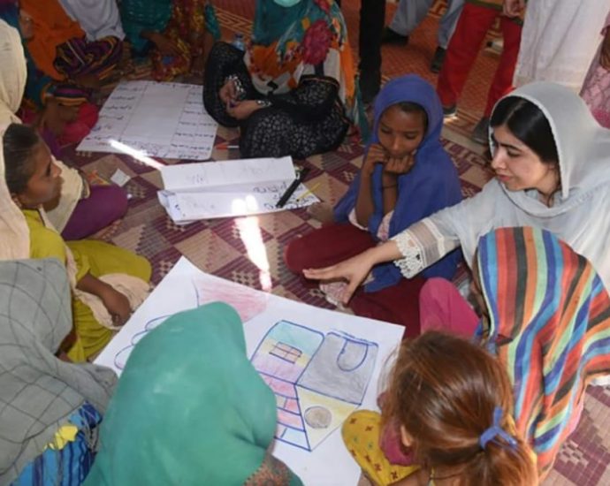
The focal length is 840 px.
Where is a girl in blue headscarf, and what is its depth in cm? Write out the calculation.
Position in the image: (389, 202)
Endpoints: (357, 314), (424, 80)
Size in pixels = √((424 - 357)² + (314 - 80)²) = 243 px
True size ≈ 68.4 cm
Distance = focal length · true size / size in pixels = 840 · 68.4 / 243 = 236.4 cm
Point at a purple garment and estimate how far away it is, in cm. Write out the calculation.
Position in the image: (412, 184)
Endpoints: (396, 283), (417, 76)
Size in pixels = √((417 - 396)² + (283 - 76)²) = 208 px
True size ≈ 58.0 cm
Distance = focal length · true size / size in pixels = 840 · 58.0 / 208 = 234.2 cm
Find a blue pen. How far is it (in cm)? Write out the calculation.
Position in the image: (293, 187)
Endpoints: (278, 207), (308, 167)
Size in pixels = √((308 - 278)² + (207 - 167)²) = 50 px
True size ≈ 16.2 cm
Distance = focal length · true size / size in pixels = 840 · 16.2 / 50 = 272.2 cm
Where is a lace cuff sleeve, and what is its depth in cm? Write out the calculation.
Position in the image: (422, 246)
Endpoints: (395, 264), (444, 234)
Size in pixels = √((444 - 395)² + (264 - 234)²) = 57 px
True size ≈ 15.0 cm
Distance = focal length · true size / size in pixels = 840 · 15.0 / 57 = 221.1 cm
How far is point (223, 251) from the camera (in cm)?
257.0
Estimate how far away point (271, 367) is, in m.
2.044
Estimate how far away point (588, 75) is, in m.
2.582
